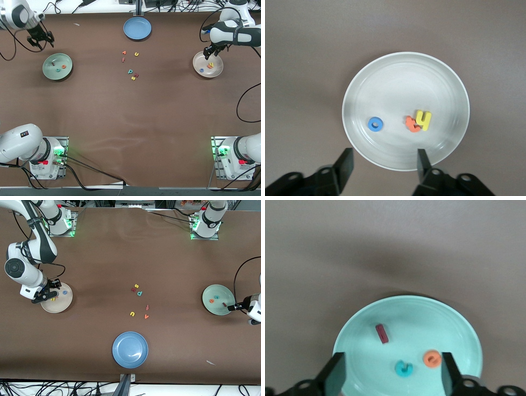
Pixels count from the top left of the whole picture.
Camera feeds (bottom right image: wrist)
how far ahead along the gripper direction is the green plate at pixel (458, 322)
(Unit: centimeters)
Estimated 10.7 cm.
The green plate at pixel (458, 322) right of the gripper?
Yes
